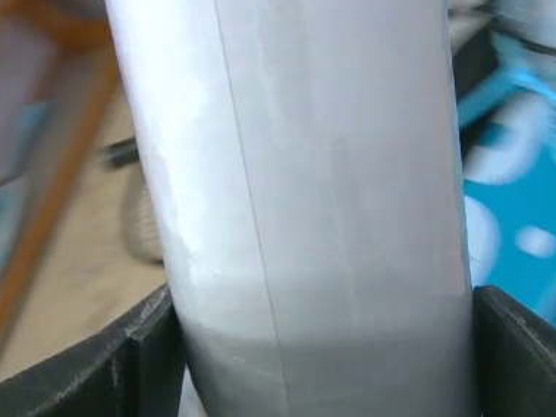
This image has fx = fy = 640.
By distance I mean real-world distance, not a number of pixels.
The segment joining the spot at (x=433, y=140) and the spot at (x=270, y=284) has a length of 4 cm.
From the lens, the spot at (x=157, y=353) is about 12 cm away.
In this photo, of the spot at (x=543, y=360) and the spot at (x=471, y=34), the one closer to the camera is the spot at (x=543, y=360).
